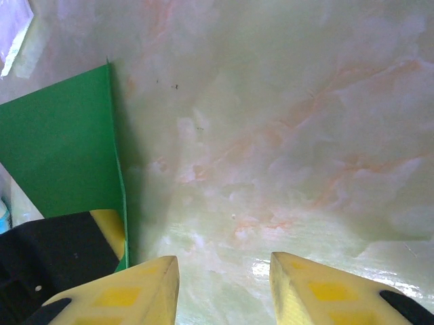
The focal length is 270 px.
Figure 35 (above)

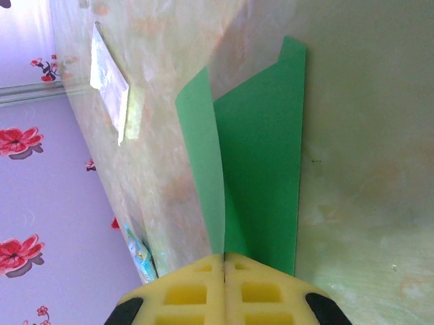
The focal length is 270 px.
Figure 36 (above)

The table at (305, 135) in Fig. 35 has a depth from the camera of 112 mm.
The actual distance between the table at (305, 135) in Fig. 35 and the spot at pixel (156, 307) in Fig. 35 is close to 84 mm.
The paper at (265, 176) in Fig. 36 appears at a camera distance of 135 mm.
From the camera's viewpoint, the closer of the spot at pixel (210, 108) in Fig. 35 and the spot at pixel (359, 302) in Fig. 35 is the spot at pixel (359, 302) in Fig. 35.
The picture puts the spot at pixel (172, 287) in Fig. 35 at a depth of 86 mm.
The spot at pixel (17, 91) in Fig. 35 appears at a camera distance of 298 mm.
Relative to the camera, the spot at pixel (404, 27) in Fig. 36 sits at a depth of 77 mm.
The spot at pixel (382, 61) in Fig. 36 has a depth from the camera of 84 mm.
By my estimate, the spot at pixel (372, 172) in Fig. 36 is 98 mm from the camera.
